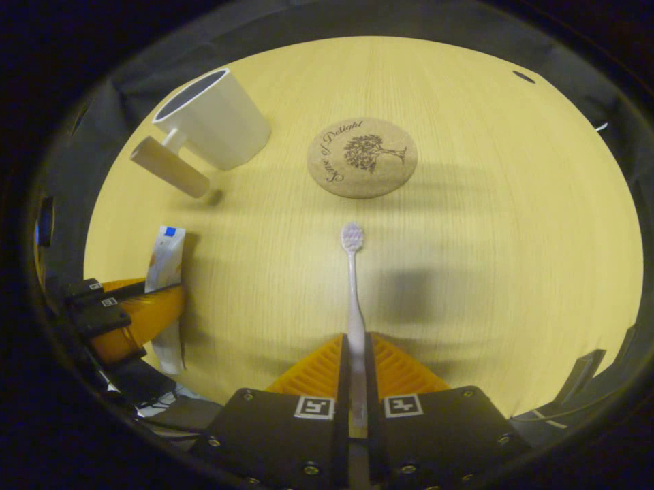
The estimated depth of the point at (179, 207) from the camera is 18.0 centimetres.
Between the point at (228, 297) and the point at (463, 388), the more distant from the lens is the point at (228, 297).
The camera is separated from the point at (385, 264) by 12.8 centimetres.
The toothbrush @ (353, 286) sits 12.9 centimetres from the camera.
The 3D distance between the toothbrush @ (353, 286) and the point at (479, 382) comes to 12.6 centimetres.
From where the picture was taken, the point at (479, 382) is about 9.7 centimetres away.
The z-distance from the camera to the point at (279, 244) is 14.6 centimetres.
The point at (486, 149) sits 12.9 centimetres from the camera.
